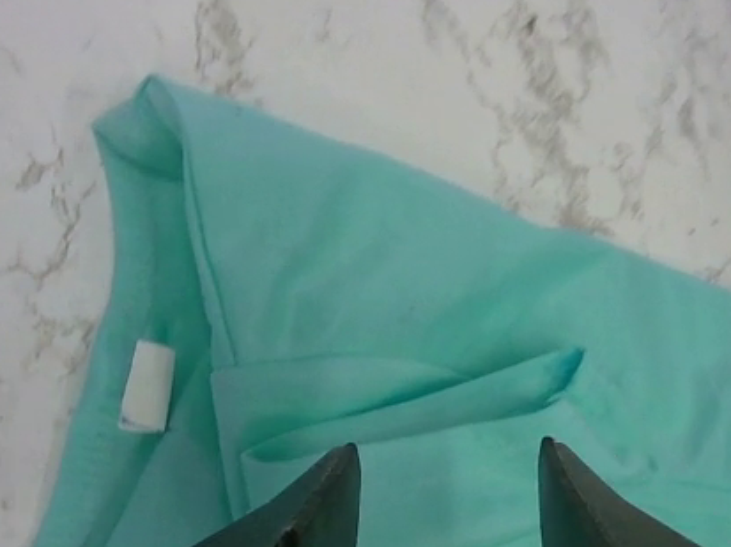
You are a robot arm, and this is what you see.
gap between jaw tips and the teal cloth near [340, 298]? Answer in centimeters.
10.5 cm.
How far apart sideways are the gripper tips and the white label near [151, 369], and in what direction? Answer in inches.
Left 3.7 in.
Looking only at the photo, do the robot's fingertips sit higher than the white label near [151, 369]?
No.
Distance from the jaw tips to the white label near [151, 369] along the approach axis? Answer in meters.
0.062 m.
